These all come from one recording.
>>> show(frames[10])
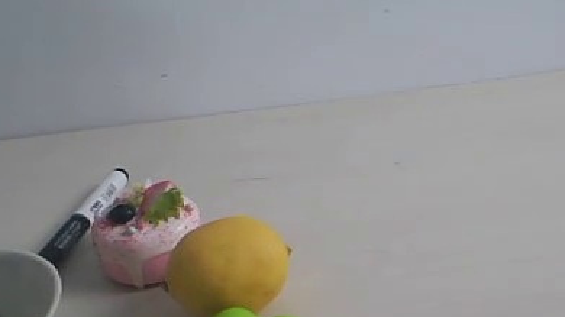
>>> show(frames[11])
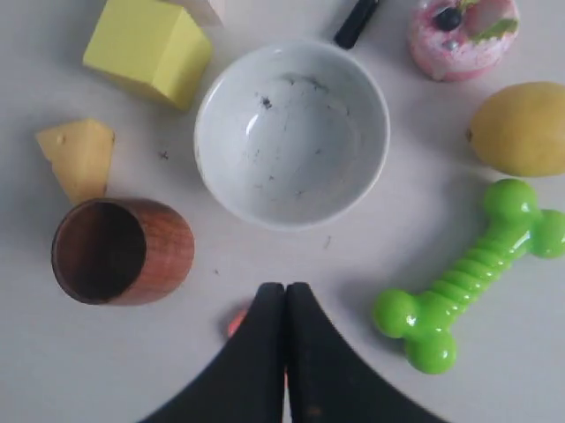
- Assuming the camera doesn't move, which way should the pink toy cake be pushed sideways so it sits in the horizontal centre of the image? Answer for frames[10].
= right
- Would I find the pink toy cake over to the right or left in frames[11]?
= right
